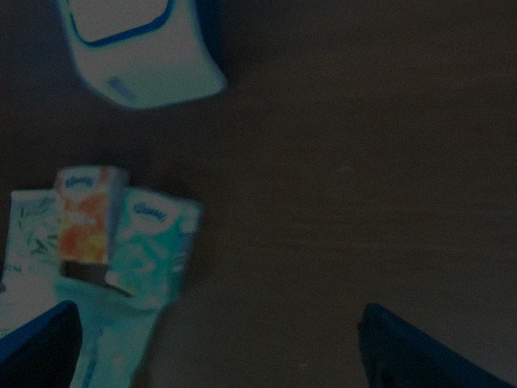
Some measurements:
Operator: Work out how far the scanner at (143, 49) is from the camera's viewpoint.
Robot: 20.8 centimeters
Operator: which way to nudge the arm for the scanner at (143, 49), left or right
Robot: Left
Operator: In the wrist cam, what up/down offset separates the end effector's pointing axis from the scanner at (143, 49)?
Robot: 6.3 centimeters up
